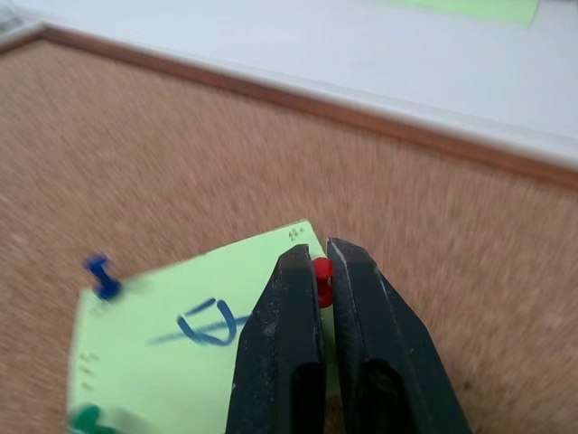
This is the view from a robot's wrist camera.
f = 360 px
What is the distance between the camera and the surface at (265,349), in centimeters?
around 6.4 centimeters
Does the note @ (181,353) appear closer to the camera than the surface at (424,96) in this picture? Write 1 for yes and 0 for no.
1
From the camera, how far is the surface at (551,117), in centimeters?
around 19.9 centimeters
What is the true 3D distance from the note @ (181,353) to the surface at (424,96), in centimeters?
around 19.3 centimeters
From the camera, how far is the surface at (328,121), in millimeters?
around 181 millimeters
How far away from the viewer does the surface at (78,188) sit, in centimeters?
around 15.0 centimeters
